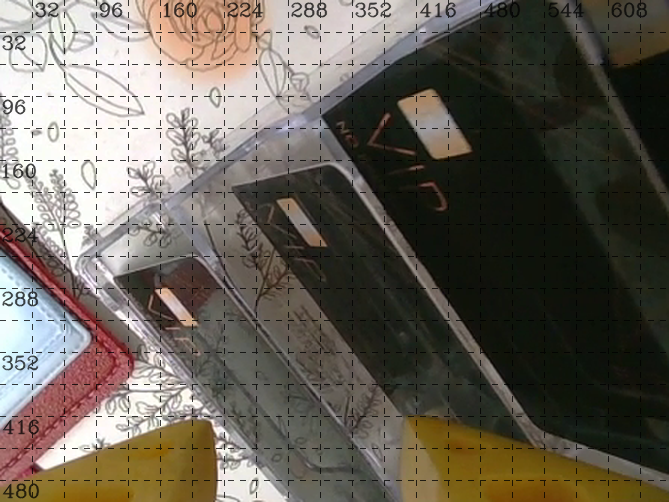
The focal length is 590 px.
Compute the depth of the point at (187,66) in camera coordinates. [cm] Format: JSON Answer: {"result_cm": 14.2}
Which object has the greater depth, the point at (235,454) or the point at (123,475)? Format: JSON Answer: {"result": "point at (235,454)"}
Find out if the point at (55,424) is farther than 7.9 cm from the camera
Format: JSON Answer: {"result": true}
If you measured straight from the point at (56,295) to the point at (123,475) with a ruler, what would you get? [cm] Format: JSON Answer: {"result_cm": 8.3}
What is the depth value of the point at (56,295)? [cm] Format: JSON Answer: {"result_cm": 14.2}
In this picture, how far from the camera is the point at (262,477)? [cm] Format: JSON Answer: {"result_cm": 16.9}
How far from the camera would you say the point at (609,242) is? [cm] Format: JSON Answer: {"result_cm": 7.9}
